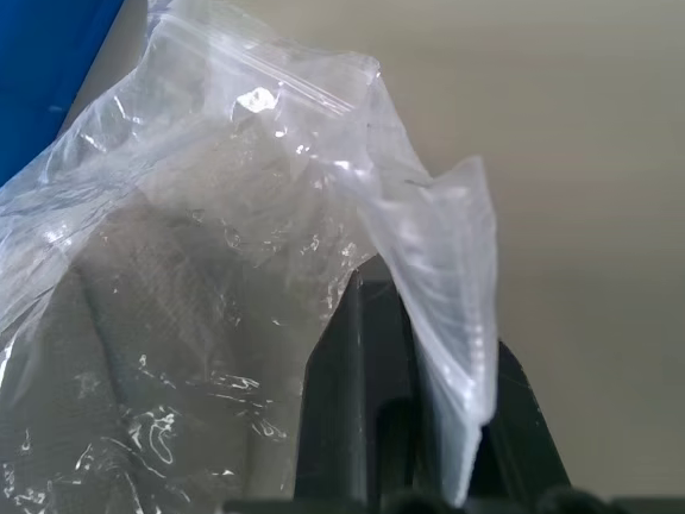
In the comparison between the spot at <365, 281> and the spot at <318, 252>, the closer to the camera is the spot at <365, 281>.
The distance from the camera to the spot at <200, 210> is 11.7 cm.
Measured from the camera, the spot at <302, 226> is 10.6 cm away.
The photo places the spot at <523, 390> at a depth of 6.5 cm.
